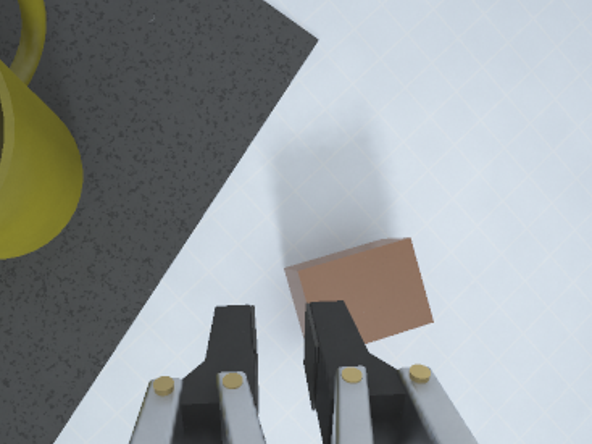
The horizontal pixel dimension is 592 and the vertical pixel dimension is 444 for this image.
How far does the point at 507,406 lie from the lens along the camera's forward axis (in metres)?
0.29

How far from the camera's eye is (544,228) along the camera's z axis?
0.996 feet

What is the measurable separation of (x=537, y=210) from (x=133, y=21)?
0.791 feet

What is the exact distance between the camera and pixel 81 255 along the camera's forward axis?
25.0 centimetres

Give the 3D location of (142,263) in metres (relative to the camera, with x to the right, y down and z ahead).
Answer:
(-0.079, 0.022, 0.256)

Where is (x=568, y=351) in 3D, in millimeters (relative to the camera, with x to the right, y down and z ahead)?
(152, 74, 303)

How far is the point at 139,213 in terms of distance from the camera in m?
0.26

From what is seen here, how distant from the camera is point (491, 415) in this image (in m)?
0.29

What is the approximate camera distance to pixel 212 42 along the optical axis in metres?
0.27

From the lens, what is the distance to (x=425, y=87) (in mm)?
293

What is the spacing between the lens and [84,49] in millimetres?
256
